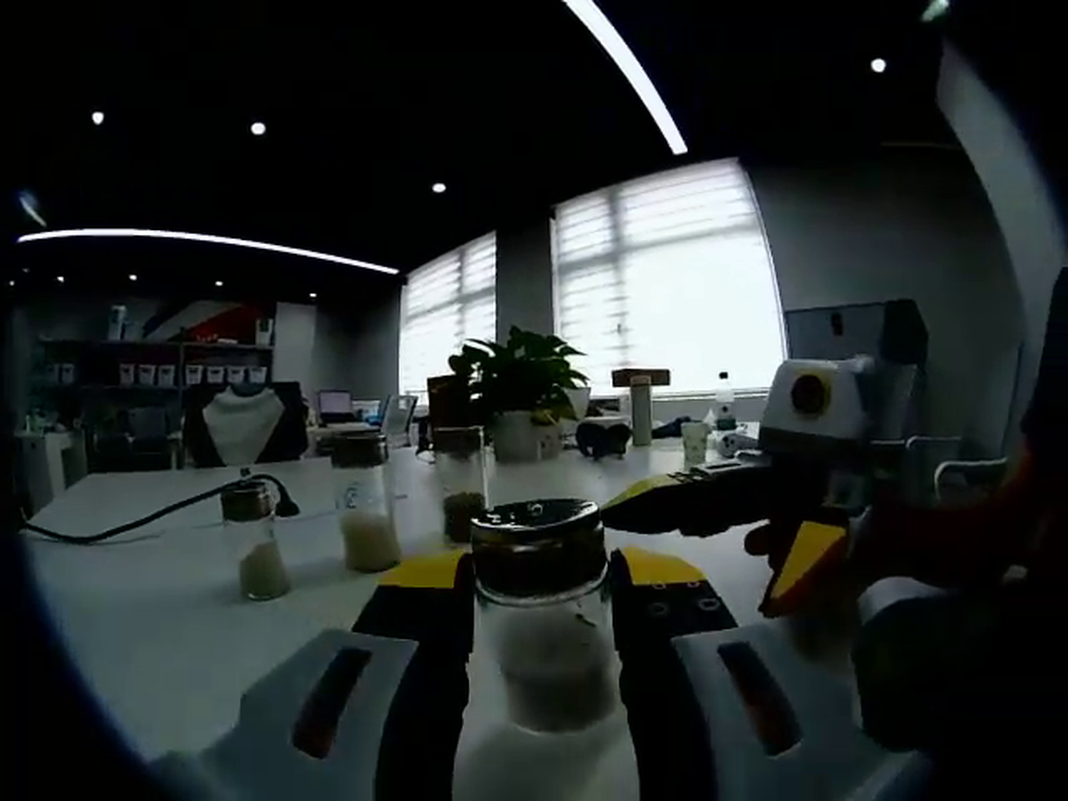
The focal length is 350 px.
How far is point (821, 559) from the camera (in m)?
0.079
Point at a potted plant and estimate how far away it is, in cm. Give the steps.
Location: (518, 379)
Endpoints: (474, 415), (571, 368)
Apparent size = sqrt((571 - 474)**2 + (415 - 368)**2) = 108 px
Actual size ~ 30.2 cm
Distance from the camera = focal length * actual size / apparent size = 350 * 30.2 / 108 = 97.9 cm
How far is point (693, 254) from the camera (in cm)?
215.5
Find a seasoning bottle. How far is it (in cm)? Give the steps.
Location: (458, 446)
Endpoints: (440, 486), (487, 482)
Apparent size = sqrt((487 - 440)**2 + (486 - 482)**2) = 47 px
Actual size ~ 5.0 cm
Distance from the camera = focal length * actual size / apparent size = 350 * 5.0 / 47 = 37.2 cm
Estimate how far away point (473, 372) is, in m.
1.009
